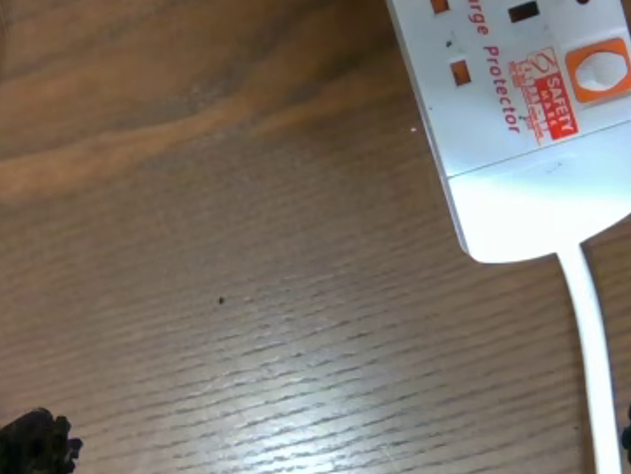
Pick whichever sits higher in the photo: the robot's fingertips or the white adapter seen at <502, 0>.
The white adapter seen at <502, 0>.

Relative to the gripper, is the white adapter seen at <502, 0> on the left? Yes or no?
No.

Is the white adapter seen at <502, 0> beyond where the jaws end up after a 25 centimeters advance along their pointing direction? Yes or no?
No.

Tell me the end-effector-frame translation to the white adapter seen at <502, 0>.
5.1 centimeters right; 6.5 centimeters up; 10.7 centimeters forward.

